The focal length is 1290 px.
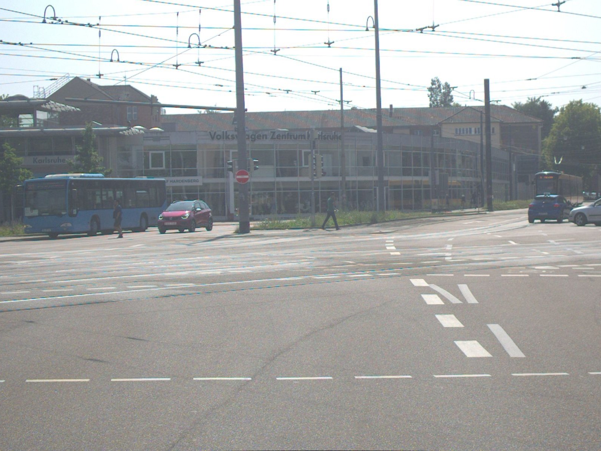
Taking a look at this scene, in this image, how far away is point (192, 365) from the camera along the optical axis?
12150mm

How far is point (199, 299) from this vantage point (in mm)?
19071

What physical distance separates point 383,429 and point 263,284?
13.2 m

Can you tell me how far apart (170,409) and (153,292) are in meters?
11.1

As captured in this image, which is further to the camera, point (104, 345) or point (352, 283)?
point (352, 283)

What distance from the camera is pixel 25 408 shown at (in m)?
9.56

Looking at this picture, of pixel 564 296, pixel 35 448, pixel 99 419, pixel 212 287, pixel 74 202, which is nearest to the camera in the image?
pixel 35 448

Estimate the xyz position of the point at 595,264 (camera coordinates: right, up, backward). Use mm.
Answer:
(5999, -794, -26093)

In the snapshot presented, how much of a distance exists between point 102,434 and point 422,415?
7.74 ft

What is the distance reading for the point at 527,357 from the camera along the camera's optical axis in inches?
502

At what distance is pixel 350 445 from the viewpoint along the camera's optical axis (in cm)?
811

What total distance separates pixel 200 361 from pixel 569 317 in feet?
20.3

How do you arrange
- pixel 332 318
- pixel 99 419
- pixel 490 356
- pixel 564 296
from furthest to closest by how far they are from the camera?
pixel 564 296
pixel 332 318
pixel 490 356
pixel 99 419

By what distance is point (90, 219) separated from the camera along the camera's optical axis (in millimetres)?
61744

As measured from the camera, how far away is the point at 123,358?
12.7m

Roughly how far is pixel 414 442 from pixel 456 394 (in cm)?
225

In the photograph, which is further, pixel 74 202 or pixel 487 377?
pixel 74 202

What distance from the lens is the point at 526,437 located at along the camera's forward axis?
8.51 meters

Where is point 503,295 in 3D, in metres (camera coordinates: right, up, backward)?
(3.12, -1.06, -19.68)

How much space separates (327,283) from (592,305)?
17.3ft

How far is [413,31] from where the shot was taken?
103ft

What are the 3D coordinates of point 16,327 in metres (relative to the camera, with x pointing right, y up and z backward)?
(-3.40, -1.21, -15.48)

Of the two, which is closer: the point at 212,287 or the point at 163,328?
the point at 163,328
